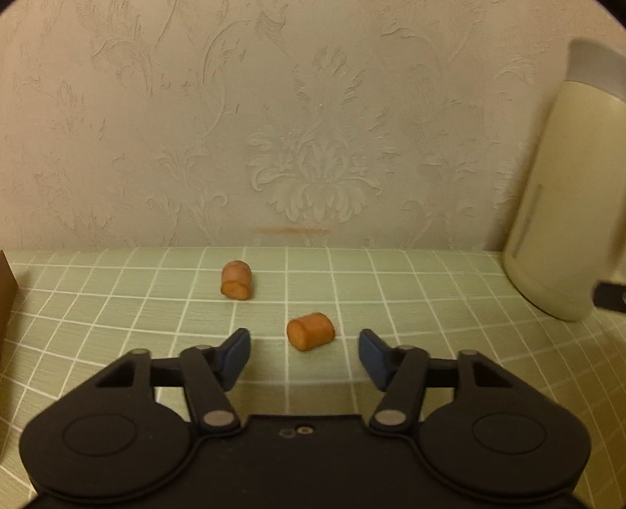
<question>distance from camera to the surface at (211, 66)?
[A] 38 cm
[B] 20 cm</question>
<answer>B</answer>
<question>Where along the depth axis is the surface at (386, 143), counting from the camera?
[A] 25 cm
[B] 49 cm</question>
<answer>A</answer>
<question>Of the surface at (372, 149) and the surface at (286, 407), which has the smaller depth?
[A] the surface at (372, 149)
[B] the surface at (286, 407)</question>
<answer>B</answer>
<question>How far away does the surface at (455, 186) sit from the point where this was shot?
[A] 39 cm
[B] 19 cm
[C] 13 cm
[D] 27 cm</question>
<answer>D</answer>
